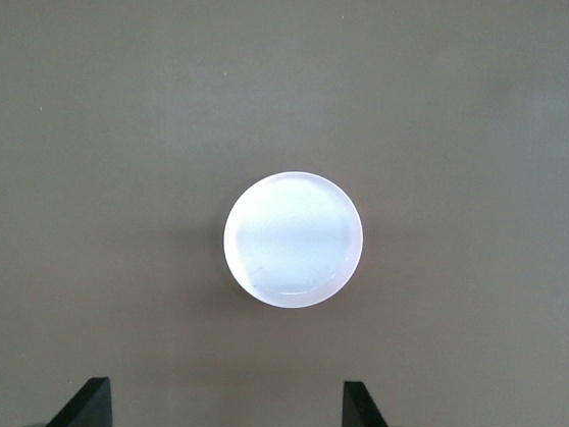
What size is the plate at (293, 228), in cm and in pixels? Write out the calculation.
True size ≈ 18.6 cm
Edge pixels: (244, 288), (342, 190)
Size in the image = √((342 − 244)² + (288 − 190)²) = 139 px
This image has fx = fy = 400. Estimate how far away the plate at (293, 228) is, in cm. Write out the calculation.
Distance = focal length × true size ÷ size in the image = 400 × 18.6 ÷ 139 = 53.5 cm
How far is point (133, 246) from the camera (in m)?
0.544
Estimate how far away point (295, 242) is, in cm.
54.3
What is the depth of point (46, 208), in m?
0.532
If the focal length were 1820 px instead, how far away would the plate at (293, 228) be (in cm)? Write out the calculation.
Distance = focal length × true size ÷ size in the image = 1820 × 18.6 ÷ 139 = 243.5 cm
